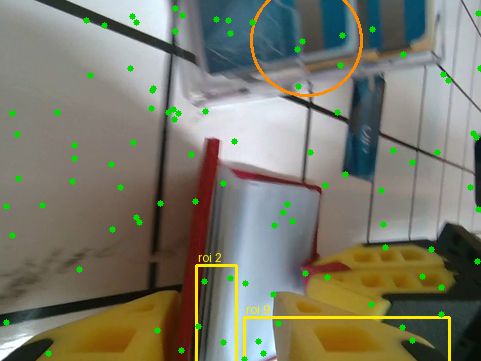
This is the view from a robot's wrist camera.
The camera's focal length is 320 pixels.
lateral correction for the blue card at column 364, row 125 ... Right
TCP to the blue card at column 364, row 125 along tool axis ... 7 inches
